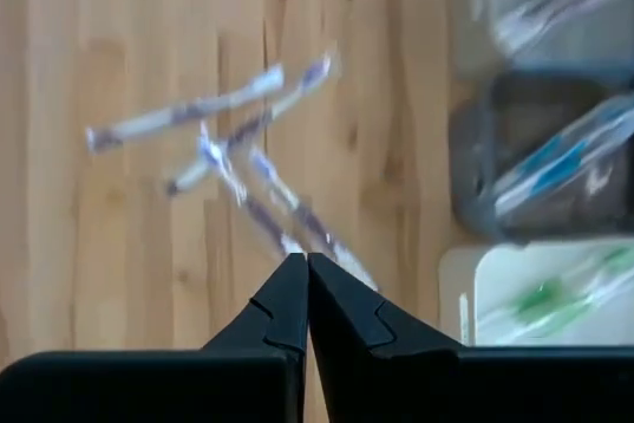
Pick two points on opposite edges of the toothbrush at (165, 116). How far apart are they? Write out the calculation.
Physical size ~ 19.5 cm
Endpoints: (86, 143), (283, 77)
Size in pixels = sqrt((283 - 86)**2 + (143 - 77)**2) = 208 px
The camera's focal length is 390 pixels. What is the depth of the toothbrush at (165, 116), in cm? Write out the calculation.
Depth = focal length * physical size / size in pixels = 390 * 19.5 / 208 = 36.6 cm
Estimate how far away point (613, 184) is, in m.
0.361
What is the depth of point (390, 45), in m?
0.364
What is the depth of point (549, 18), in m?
0.331
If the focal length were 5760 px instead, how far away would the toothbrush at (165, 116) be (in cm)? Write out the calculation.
Depth = focal length * physical size / size in pixels = 5760 * 19.5 / 208 = 540.0 cm
